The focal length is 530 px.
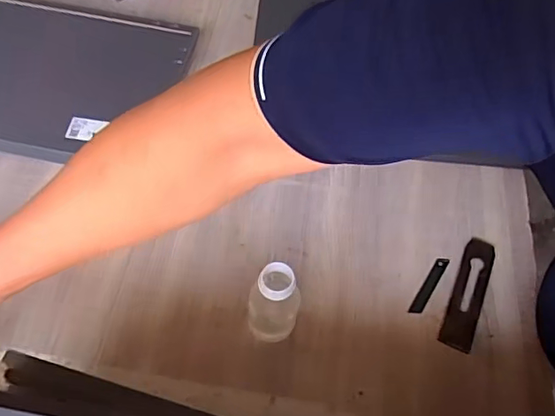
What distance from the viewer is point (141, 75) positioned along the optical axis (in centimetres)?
103.5

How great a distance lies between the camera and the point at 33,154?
31.03 inches

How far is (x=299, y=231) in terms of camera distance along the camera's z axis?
75.9 centimetres

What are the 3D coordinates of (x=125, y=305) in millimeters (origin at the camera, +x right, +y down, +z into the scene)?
(-197, 125, 681)

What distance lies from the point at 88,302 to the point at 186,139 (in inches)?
17.78

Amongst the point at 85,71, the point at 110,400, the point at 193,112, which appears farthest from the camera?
the point at 85,71

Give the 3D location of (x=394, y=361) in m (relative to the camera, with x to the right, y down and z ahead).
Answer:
(0.149, 0.196, 0.675)

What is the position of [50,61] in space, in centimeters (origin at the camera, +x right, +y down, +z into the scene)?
(-44.3, -28.7, 102.0)

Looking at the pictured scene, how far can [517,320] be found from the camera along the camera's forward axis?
72.3 centimetres

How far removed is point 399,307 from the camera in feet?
2.351

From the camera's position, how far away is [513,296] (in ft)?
2.429

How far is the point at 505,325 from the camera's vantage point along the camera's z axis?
2.352ft

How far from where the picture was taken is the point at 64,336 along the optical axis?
663mm

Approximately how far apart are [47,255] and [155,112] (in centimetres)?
13.1

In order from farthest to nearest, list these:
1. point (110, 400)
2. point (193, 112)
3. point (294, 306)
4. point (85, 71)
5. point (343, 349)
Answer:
1. point (85, 71)
2. point (343, 349)
3. point (294, 306)
4. point (110, 400)
5. point (193, 112)

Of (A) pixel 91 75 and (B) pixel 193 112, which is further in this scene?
(A) pixel 91 75

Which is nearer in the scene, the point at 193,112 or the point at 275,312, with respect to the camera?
the point at 193,112

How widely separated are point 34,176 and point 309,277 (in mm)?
436

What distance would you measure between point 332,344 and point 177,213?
40.0 centimetres

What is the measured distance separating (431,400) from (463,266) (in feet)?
0.648

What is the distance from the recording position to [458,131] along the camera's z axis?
0.818 ft

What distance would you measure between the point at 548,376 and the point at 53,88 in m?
1.007

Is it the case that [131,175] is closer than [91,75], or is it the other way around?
[131,175]
